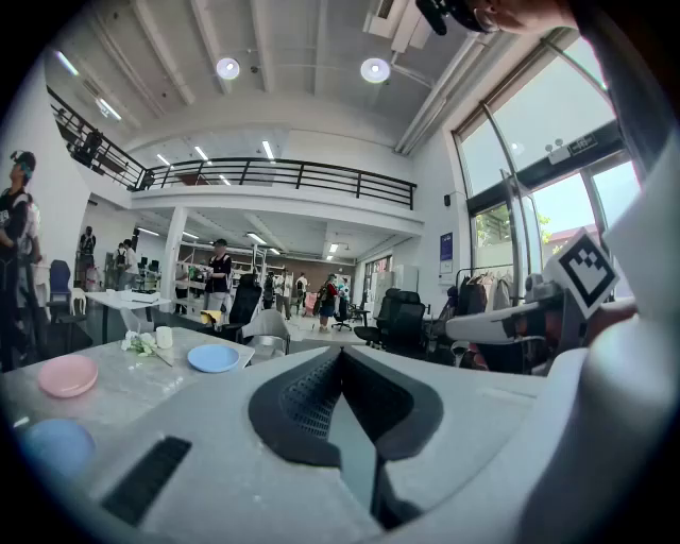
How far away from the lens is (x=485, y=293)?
1532 mm

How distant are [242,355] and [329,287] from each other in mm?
3762

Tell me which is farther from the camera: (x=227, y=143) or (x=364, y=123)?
(x=227, y=143)

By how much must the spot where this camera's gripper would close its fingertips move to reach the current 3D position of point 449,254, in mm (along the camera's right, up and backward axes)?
(1794, 257, -2216)

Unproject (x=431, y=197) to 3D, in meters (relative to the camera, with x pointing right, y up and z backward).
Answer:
(1.881, 1.431, -2.871)

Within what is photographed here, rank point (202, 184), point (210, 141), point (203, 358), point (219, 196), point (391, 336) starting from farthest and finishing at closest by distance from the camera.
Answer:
point (210, 141) > point (202, 184) > point (219, 196) > point (391, 336) > point (203, 358)

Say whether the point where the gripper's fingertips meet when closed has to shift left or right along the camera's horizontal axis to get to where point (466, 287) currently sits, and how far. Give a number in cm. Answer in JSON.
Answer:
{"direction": "right", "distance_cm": 162.4}

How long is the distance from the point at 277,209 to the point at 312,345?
108.78 inches

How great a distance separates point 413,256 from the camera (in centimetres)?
341.7

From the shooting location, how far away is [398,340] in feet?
6.864

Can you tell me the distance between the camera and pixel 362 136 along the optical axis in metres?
3.497

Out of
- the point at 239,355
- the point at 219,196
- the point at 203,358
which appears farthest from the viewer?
the point at 219,196

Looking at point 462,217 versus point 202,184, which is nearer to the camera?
point 462,217

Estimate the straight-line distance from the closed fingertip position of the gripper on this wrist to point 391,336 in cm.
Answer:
231.4

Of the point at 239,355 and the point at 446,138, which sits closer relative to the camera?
the point at 239,355

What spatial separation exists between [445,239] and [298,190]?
2830 mm

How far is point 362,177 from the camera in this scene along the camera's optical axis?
3352 millimetres

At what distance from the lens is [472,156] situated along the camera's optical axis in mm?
2120

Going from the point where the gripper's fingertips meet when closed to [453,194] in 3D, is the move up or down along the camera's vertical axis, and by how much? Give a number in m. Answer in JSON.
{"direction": "up", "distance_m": 1.291}

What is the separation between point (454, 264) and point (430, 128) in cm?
317.5

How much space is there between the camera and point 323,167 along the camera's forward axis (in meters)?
3.213

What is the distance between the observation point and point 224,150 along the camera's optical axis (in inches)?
173.11

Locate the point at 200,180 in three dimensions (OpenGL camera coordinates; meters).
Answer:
(-3.514, 2.189, -2.975)

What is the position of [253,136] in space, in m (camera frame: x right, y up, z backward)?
(-2.835, 4.284, -4.012)

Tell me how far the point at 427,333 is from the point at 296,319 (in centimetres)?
425.6

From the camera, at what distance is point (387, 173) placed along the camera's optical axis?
11.490 feet

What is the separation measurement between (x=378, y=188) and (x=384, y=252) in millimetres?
2166
